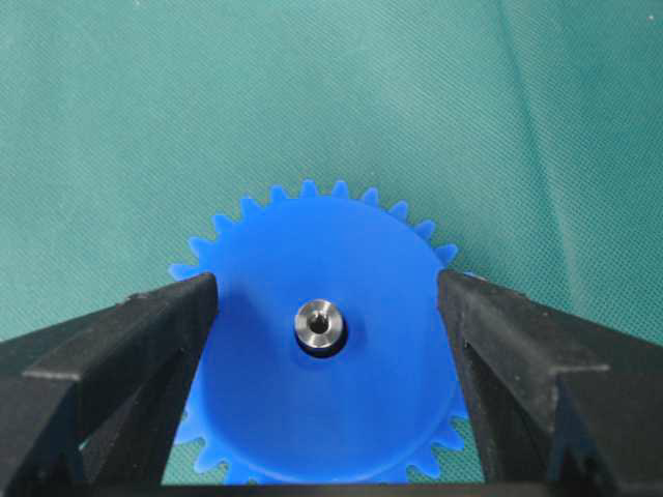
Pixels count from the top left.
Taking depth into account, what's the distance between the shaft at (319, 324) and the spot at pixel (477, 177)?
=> Approximately 88 millimeters.
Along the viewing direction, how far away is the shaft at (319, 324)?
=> Approximately 163 millimeters.
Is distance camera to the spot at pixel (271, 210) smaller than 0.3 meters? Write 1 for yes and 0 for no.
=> 1
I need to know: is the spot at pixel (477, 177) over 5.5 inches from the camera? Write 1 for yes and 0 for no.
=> 1
